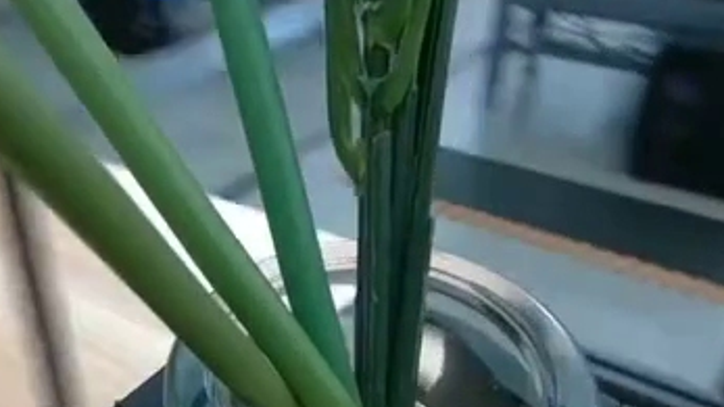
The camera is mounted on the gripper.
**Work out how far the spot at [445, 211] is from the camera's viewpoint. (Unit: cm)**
Close to 216.7 centimetres.

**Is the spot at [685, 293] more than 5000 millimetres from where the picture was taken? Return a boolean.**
false

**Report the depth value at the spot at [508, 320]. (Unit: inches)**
Roughly 3.6 inches from the viewpoint.

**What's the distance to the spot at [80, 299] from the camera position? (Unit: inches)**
12.0 inches or so.

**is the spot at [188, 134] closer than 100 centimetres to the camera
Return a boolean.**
false

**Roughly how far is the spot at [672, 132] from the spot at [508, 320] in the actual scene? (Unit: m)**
About 2.467 metres apart.

